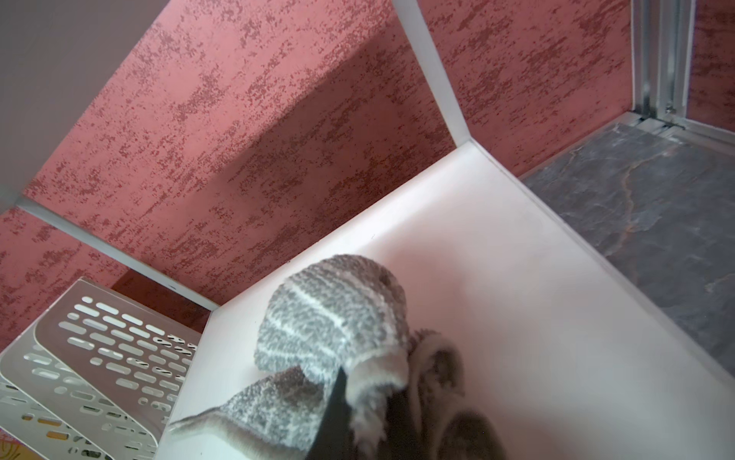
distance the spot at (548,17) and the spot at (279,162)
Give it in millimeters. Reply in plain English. Estimated: 350 millimeters.
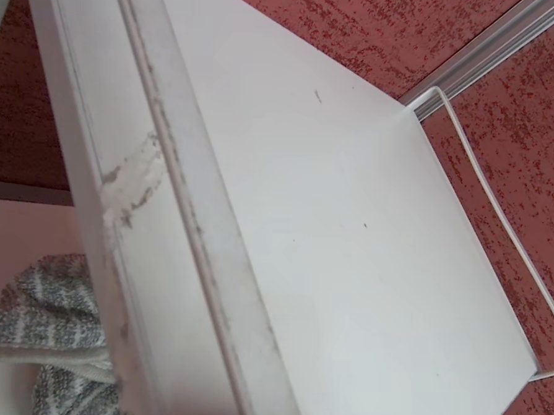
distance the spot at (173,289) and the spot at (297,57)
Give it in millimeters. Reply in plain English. Estimated: 158 millimeters.
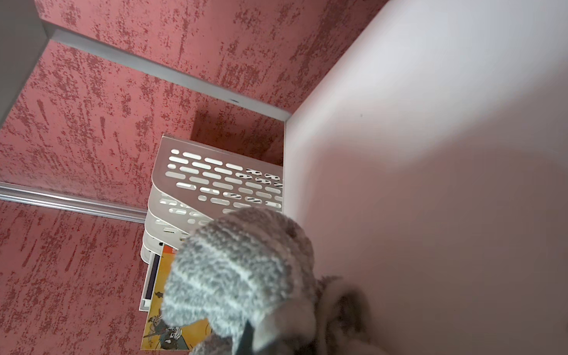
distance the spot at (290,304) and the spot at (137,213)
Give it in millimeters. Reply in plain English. Estimated: 794 millimeters.
